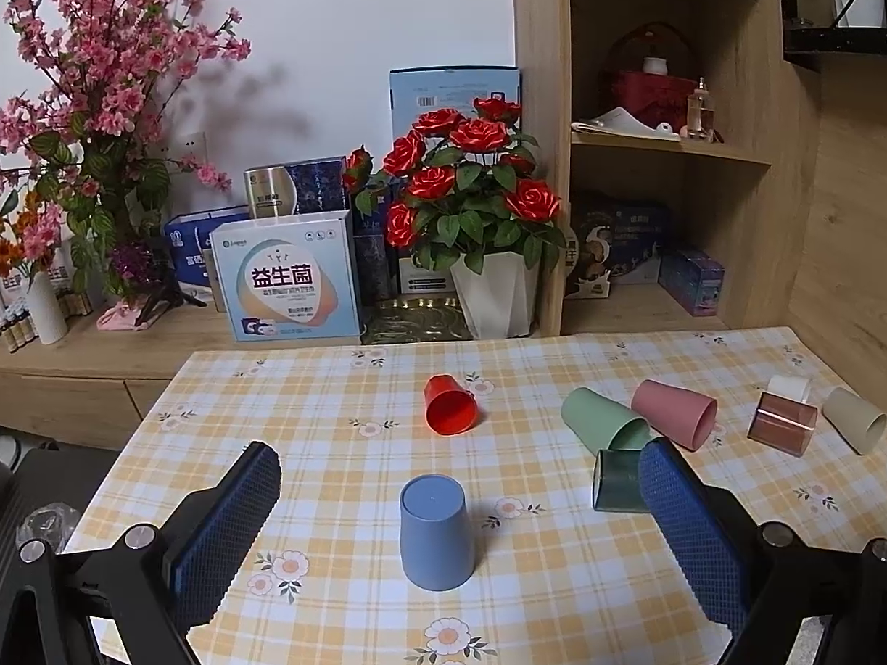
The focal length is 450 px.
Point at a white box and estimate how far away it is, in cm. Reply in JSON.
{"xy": [297, 286], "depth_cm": 81.2}
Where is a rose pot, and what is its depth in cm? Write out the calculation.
Position in the image: (497, 297)
Edge pixels: (460, 301), (536, 291)
Span in pixels = sqrt((536 - 460)^2 + (301 - 291)^2) = 77 px
Actual span: about 13.5 cm
Distance from the camera = focal length * actual span / span in pixels = 450 * 13.5 / 77 = 78.9 cm
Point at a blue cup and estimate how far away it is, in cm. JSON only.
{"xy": [436, 533], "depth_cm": 33.0}
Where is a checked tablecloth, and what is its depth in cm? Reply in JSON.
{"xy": [330, 413], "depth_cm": 61.0}
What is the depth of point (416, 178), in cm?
61.2
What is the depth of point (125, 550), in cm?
5.9
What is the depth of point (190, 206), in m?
1.009
